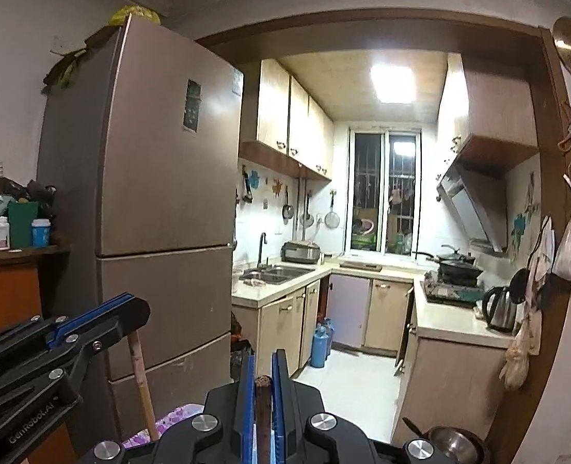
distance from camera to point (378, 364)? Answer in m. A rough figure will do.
2.6

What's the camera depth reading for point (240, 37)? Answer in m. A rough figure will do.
1.3

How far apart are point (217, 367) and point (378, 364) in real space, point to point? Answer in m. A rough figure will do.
2.0

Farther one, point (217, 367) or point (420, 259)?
point (420, 259)

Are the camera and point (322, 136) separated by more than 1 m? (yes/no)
Yes

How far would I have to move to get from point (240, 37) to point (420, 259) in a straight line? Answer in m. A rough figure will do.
2.7

